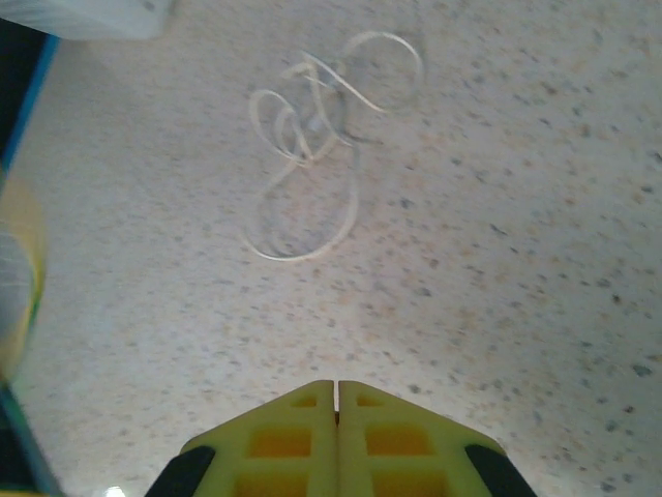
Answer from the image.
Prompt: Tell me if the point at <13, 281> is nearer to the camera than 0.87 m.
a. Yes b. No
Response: a.

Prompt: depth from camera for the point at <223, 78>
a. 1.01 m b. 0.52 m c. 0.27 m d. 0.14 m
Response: c.

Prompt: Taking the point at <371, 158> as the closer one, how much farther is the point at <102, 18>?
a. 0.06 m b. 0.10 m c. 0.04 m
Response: b.

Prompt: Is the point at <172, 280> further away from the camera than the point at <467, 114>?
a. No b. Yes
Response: b.

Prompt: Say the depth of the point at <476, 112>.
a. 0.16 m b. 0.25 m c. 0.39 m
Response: a.

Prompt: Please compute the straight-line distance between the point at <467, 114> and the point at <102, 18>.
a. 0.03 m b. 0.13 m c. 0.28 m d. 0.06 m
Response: c.

